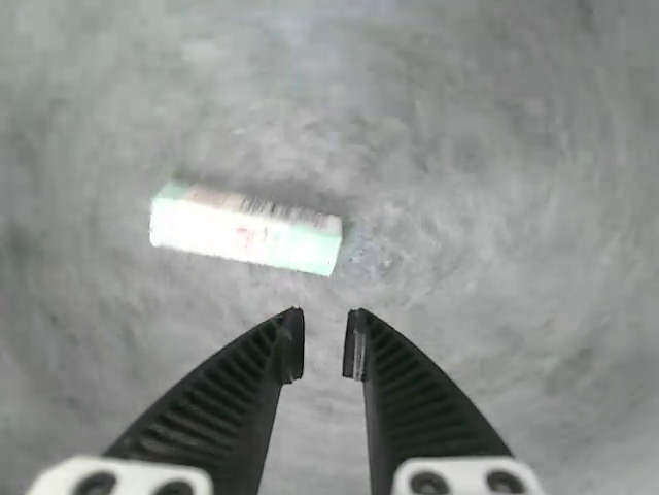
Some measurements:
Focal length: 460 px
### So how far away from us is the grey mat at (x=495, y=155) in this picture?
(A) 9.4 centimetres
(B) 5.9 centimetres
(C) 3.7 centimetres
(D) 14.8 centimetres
D

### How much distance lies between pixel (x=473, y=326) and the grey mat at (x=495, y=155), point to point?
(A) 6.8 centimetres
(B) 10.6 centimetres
A

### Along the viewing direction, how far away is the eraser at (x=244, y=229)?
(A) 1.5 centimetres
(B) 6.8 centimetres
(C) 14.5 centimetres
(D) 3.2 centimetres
C

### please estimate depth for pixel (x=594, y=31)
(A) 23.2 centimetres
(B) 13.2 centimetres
B

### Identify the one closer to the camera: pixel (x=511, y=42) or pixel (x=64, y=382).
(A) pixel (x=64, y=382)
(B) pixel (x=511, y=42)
B

